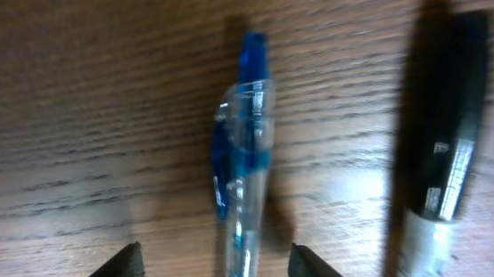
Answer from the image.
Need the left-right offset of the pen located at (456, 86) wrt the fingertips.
2.3in to the right.
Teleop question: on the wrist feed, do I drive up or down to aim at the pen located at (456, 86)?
Up.
